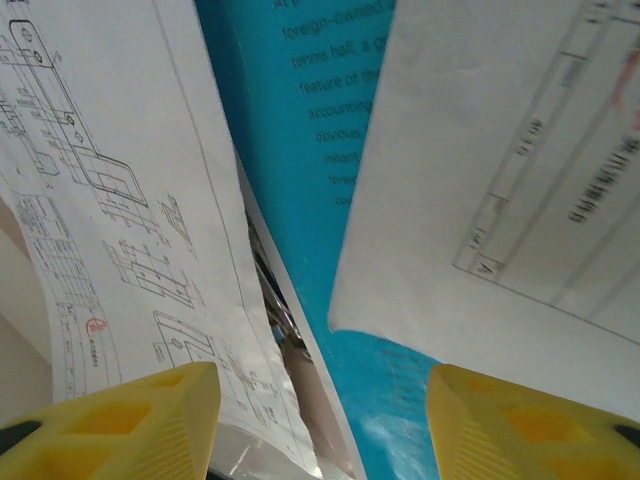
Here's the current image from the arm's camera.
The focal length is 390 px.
Check if the point at [337, 394] is closer to camera than the point at [441, 380]. Format: JSON Answer: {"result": false}
Check if the point at [309, 240] is closer to camera than the point at [628, 263]. Format: JSON Answer: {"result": false}
Check if the point at [437, 271] is closer to camera than the point at [326, 357]. Format: JSON Answer: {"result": true}
Where along the depth axis is the point at [439, 260], counting from the camera in millimeters? Format: JSON Answer: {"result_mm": 108}
Say how far the point at [439, 260] is from the point at [628, 263]. (Unit: millimeters) Format: JSON Answer: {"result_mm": 41}
